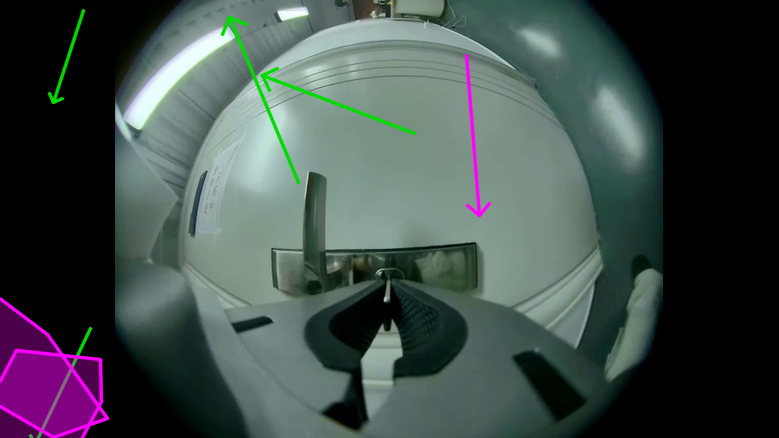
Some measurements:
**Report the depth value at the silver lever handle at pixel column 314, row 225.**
11.6 centimeters

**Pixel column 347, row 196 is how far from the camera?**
18.8 centimeters

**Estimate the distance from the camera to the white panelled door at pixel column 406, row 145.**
20.3 centimeters

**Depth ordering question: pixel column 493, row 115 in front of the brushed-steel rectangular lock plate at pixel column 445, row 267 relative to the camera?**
No

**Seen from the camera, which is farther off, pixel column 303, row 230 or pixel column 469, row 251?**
Pixel column 469, row 251

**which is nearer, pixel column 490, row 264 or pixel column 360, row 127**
Pixel column 490, row 264

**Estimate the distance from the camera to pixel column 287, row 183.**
19.7 centimeters

